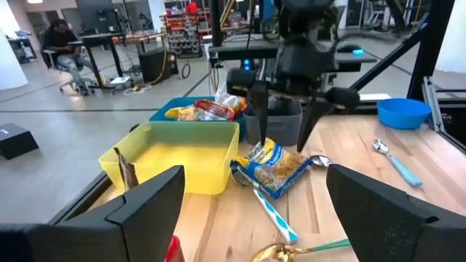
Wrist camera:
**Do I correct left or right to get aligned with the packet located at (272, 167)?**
right

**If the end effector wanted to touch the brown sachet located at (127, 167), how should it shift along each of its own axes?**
left: 166 mm, down: 105 mm, forward: 204 mm

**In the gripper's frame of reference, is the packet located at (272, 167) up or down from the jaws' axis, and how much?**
down: 151 mm

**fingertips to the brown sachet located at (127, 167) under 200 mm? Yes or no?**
no

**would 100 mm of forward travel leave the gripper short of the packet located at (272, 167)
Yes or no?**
yes

